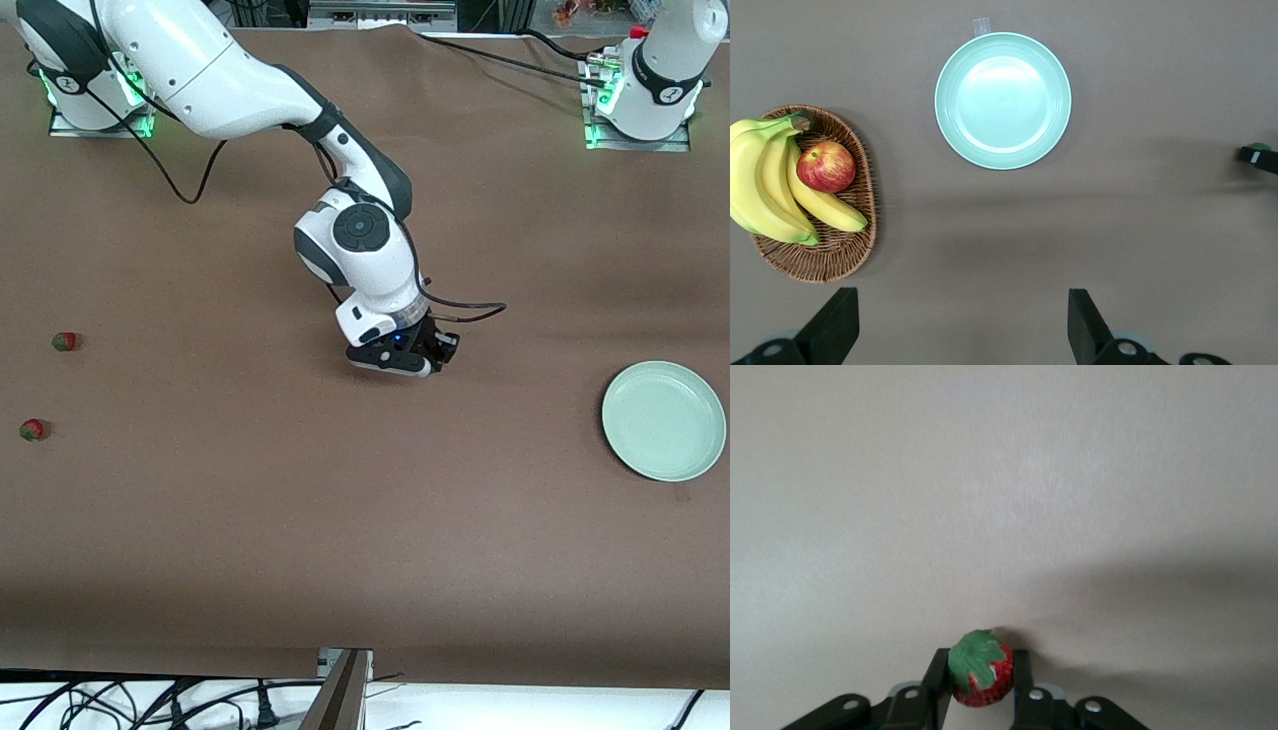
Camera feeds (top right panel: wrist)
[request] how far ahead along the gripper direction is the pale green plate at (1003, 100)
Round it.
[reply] About 38cm.
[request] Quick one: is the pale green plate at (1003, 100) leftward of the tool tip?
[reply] No.
